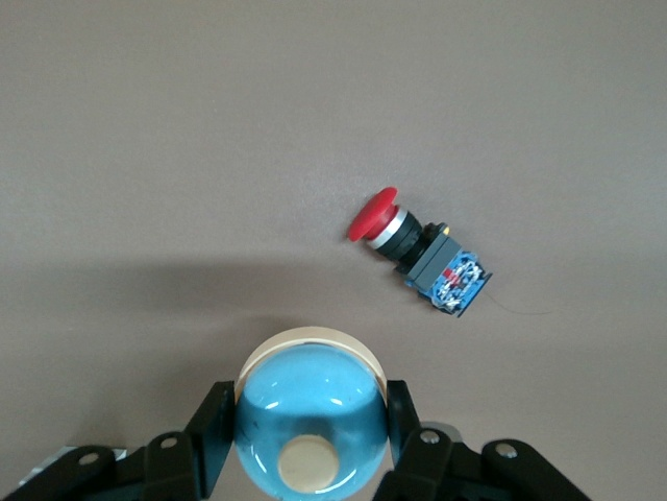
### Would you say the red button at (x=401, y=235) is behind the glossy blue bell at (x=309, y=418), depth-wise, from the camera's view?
yes

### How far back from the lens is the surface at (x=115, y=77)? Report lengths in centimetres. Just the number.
23.0

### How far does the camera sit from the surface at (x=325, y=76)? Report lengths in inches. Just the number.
9.5

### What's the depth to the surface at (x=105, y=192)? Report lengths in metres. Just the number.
0.232

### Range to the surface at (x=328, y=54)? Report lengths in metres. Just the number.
0.240

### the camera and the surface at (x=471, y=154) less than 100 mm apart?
no

